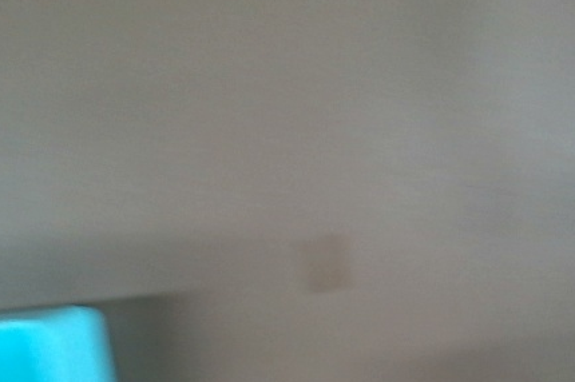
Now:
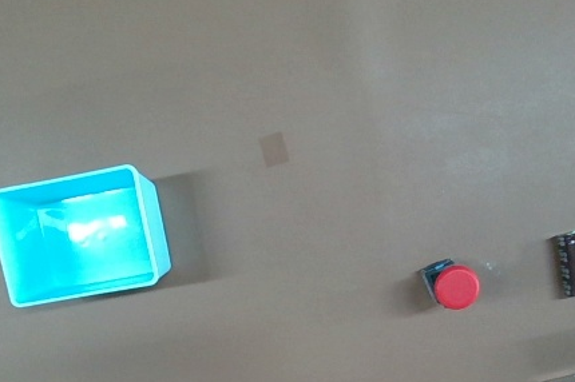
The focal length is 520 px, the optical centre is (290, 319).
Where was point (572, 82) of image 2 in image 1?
out of view
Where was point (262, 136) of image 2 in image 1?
[310, 243]
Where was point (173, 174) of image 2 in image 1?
[136, 295]
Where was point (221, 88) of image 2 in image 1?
[238, 148]
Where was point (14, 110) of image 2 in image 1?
out of view
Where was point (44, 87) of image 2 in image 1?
out of view
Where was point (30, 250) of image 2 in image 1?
out of view
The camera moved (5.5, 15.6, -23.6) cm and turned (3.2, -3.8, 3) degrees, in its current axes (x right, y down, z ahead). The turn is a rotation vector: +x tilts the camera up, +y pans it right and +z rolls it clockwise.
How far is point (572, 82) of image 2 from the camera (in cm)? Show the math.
Same point in image 1: out of view, so can't triangulate
Depth by eye ≈ 48.9 cm
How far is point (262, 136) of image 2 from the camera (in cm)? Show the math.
Same point in image 1: (310, 243)
Lens distortion: small
With the camera's turn undone = (310, 243) rotated by (-3.2, 3.8, -3) degrees = (341, 270)
Disparity in y = 270 - 136 = 134 px
Pixels from centre = 270 - 319 = -49 px
Depth = (focal length · move down - pixels from centre · move ahead) / disparity = (520 · 15.6 - (-49) · (-23.6)) / 134 = (8112 - 1156.4) / 134 = 6955.6 / 134 = 51.9 cm
